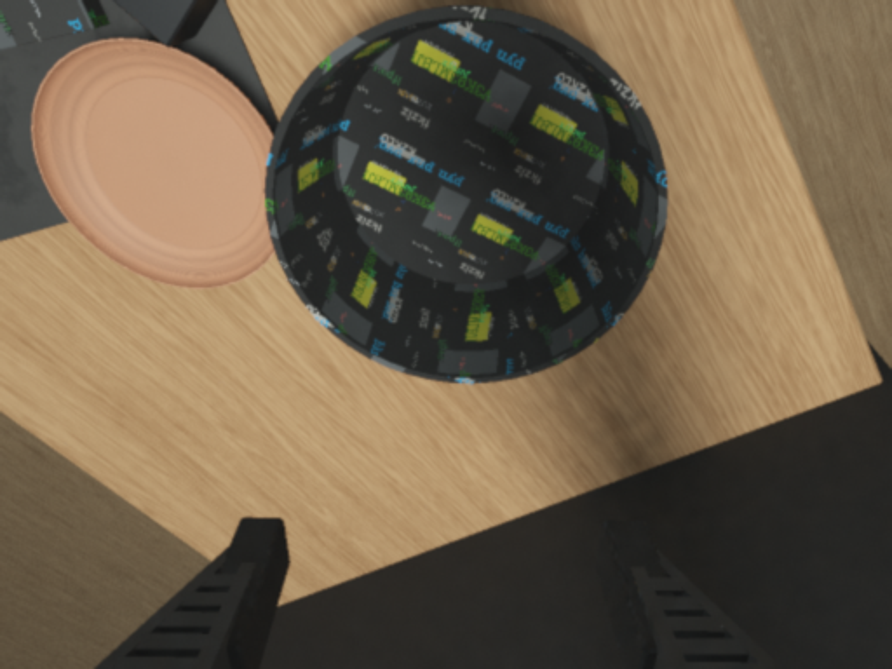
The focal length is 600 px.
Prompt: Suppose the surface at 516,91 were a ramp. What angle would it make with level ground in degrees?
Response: ~0°

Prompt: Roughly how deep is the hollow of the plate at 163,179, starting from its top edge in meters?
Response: ~0.016 m

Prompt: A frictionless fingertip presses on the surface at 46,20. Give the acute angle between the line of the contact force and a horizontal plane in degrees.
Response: ~90°

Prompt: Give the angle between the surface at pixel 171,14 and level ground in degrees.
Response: ~1°

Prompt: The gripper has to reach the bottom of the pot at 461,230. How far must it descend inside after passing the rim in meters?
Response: ~0.088 m

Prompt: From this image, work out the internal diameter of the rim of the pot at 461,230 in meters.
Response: ~0.191 m

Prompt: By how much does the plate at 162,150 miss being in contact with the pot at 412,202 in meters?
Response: ~0.019 m

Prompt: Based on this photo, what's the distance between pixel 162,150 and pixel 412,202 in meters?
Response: ~0.160 m

